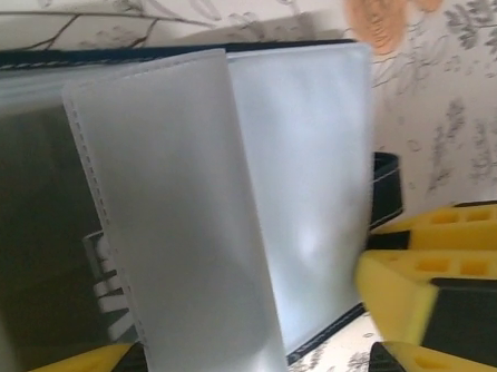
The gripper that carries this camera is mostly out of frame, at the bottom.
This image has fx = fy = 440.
In gripper-forward terms, how far away is the dark card seen at 13,237 from the tips?
=> About 0.7 cm.
To get the dark card seen at 13,237 straight ahead of the gripper, up or down in its camera view?
=> Up, in the image.
lateral delta fingertips to the dark card seen at 13,237
=> 5.0 cm left, roughly.
